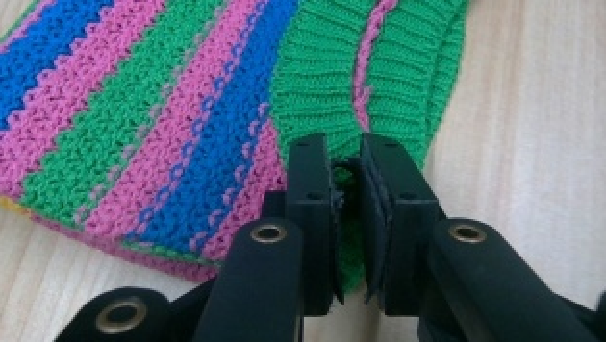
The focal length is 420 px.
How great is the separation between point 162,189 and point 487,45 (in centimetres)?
11.0

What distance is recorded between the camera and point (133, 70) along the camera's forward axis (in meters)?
0.112

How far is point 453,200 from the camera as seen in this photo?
0.374ft

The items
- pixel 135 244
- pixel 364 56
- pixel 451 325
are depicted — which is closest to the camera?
pixel 451 325

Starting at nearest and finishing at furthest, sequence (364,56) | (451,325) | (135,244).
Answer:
(451,325) → (135,244) → (364,56)

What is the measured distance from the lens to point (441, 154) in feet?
0.391

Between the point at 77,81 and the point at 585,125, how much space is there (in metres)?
0.141

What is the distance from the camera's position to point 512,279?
61 millimetres

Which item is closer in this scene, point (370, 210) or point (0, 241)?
point (370, 210)

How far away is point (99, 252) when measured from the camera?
0.116 m

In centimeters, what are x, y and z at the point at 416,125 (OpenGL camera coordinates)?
(2.9, 1.2, -10.8)

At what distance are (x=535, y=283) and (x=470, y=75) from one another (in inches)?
3.37

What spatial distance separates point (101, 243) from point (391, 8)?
0.104 metres

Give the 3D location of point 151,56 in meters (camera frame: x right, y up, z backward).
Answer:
(-0.041, 0.031, -0.114)

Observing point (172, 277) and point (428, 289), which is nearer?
point (428, 289)

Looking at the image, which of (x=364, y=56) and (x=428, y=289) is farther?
(x=364, y=56)

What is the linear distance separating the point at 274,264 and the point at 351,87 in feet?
0.197

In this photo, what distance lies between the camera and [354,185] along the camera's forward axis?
0.100 m

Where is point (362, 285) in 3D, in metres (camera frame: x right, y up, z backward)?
(0.014, -0.027, -0.097)

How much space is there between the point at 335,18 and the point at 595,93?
0.081 meters

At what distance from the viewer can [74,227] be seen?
0.097 metres

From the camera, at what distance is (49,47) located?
11.1 cm

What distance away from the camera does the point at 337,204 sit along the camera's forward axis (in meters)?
0.088
